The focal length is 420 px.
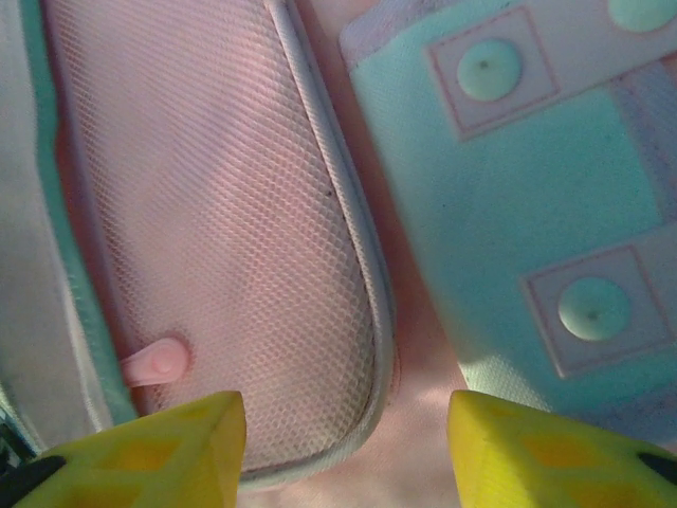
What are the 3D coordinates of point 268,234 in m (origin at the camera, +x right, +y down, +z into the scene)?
(-0.020, -0.007, 0.116)

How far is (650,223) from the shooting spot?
86mm

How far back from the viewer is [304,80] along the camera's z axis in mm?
106

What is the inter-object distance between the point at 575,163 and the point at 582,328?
0.037m

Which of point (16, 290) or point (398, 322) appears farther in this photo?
point (16, 290)

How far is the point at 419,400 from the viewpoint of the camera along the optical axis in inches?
4.51

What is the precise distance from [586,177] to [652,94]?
20mm

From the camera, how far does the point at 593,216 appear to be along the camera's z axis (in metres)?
0.090

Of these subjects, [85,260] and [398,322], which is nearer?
[398,322]

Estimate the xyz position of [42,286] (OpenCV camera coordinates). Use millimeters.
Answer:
(-104, 10, 144)

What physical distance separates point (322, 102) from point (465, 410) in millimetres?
81

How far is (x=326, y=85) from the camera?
11.4cm

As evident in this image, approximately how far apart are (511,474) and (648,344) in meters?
0.051

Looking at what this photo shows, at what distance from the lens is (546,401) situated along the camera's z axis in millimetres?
95

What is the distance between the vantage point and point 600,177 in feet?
0.293

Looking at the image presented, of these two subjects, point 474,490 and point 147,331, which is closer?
point 474,490

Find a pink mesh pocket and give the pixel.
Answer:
(212, 213)

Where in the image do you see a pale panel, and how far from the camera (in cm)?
(516,104), 9.3 cm

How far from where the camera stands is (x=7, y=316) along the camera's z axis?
0.488 feet
